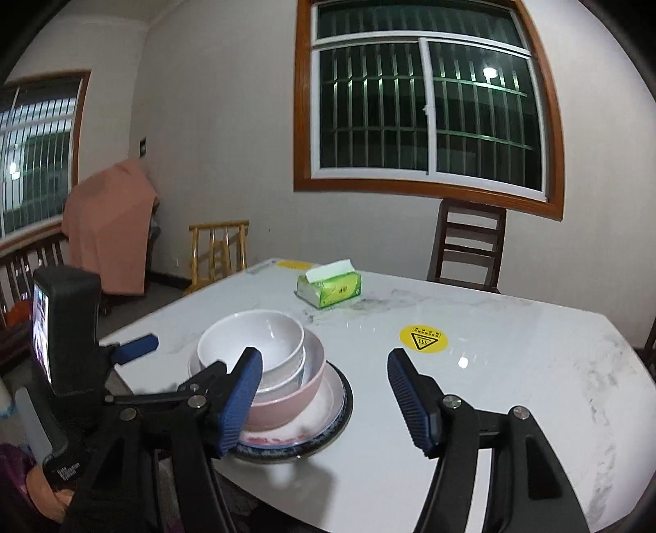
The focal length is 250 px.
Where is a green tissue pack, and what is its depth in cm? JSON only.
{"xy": [331, 283], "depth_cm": 58.4}
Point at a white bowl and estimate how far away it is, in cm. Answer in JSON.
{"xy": [276, 333], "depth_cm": 30.2}
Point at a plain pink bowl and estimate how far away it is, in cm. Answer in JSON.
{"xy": [274, 413], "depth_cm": 20.9}
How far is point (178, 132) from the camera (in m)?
1.615
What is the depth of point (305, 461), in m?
0.230
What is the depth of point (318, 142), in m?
1.383
